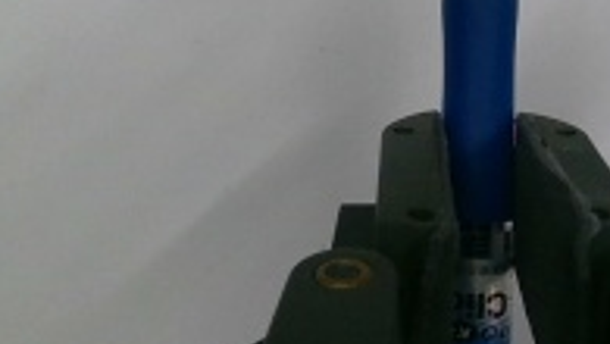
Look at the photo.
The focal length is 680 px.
please estimate depth for pixel (142,139)
Tell me briefly. The distance between the lens and pixel (142,139) is 149 mm.
Can you see whether pixel (270,82) or pixel (461,251) is farther from the camera? Tell me briefly. Out of pixel (270,82) and pixel (461,251), the one further from the camera is pixel (270,82).
How far is pixel (264,129) from me, looking through this camera? Tell me briefly. The distance between the lens and pixel (264,129) is 146 mm.
How much is the distance from pixel (461,251) to pixel (264,129)? Tell me briefly. A straight line from pixel (461,251) to pixel (264,129) would be 66 mm long.
